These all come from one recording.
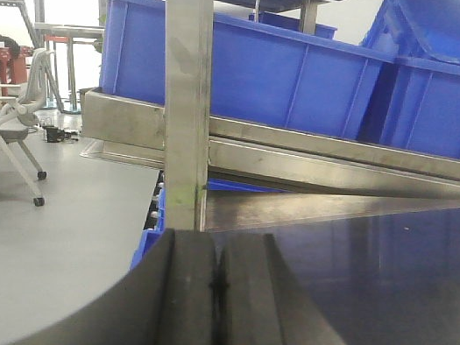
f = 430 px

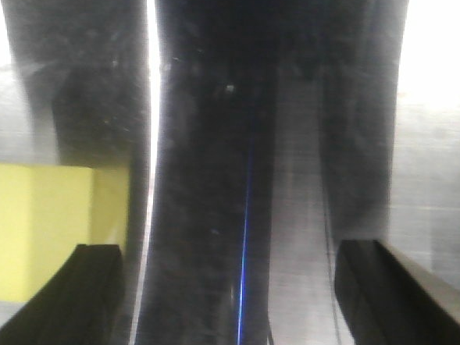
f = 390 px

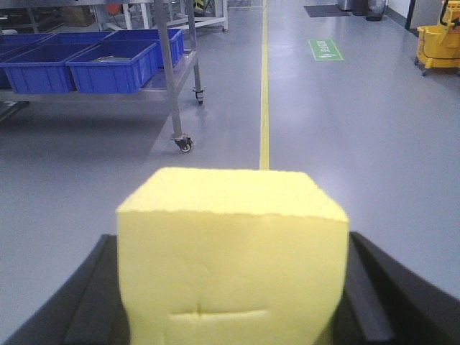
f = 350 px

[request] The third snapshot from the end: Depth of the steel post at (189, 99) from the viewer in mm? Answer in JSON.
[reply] {"result_mm": 597}
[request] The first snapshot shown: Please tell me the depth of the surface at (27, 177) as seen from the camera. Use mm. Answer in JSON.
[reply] {"result_mm": 2296}
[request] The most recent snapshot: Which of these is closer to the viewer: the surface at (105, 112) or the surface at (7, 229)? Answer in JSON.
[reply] {"result": "surface at (7, 229)"}
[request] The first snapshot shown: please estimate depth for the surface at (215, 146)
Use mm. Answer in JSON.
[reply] {"result_mm": 626}
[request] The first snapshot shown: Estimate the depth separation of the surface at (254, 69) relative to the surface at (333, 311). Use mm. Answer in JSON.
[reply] {"result_mm": 316}
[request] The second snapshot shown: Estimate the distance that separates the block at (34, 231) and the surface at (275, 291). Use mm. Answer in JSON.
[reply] {"result_mm": 116}
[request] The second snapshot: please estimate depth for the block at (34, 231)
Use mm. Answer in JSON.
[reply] {"result_mm": 171}
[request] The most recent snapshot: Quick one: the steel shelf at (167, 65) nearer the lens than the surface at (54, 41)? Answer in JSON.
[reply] {"result": true}
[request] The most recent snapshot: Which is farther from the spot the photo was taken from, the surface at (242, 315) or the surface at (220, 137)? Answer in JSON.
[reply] {"result": "surface at (220, 137)"}
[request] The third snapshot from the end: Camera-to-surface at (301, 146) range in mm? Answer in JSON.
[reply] {"result_mm": 682}
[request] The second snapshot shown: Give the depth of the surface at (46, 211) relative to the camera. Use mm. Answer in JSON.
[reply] {"result_mm": 178}
